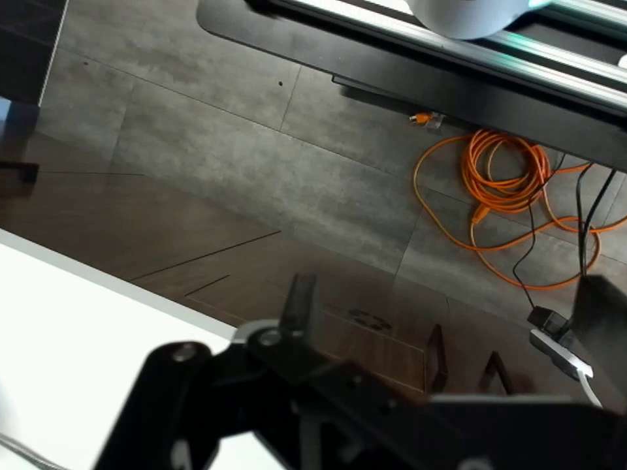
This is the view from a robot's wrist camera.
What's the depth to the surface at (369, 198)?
1.34 meters

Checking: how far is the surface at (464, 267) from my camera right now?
1.30 meters

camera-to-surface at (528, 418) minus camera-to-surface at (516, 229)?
-1.17 meters

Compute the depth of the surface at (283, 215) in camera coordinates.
1.40 meters

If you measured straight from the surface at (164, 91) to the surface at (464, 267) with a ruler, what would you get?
1.01 meters

